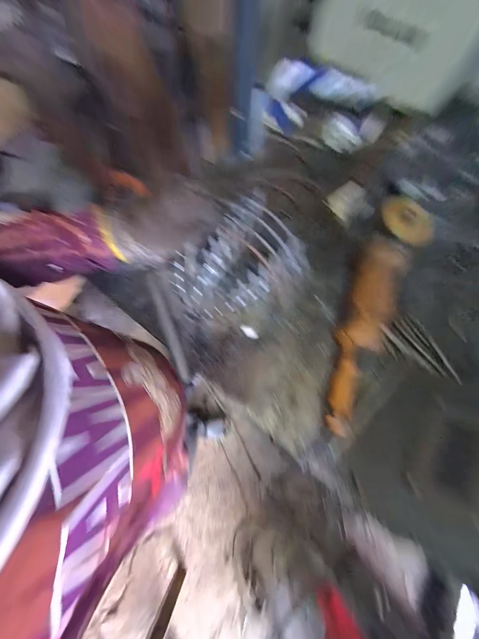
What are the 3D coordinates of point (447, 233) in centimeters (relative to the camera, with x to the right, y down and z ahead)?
(42.3, -17.4, 46.0)

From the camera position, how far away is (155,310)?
1.332ft

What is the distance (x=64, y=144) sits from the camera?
0.93 m

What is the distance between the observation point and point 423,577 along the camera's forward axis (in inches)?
33.55

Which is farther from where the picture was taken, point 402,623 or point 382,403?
point 402,623

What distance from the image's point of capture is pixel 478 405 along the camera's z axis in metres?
0.32

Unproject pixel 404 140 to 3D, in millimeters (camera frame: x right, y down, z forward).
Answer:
(337, -367, 463)

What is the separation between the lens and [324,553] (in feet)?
3.17

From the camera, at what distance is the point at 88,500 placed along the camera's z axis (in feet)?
0.55

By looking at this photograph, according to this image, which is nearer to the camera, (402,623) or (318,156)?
(318,156)

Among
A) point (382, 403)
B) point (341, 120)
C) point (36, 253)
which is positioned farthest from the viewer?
point (341, 120)

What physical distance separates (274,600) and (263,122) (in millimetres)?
1654

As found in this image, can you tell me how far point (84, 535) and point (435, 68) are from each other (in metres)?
0.97

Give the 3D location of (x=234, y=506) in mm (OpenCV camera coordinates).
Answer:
(-23, 872, 1059)

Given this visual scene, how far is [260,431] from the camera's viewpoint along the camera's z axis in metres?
1.14

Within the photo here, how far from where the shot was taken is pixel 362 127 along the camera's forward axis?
0.50 m

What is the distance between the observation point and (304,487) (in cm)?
104.8

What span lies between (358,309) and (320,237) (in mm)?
168

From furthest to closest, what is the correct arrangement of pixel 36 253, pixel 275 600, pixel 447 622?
pixel 275 600 > pixel 447 622 > pixel 36 253

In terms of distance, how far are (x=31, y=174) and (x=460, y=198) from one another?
160.5 cm

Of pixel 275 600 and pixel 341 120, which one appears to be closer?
pixel 341 120

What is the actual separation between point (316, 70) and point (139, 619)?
1.94 m

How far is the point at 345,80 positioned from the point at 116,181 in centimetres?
94.5
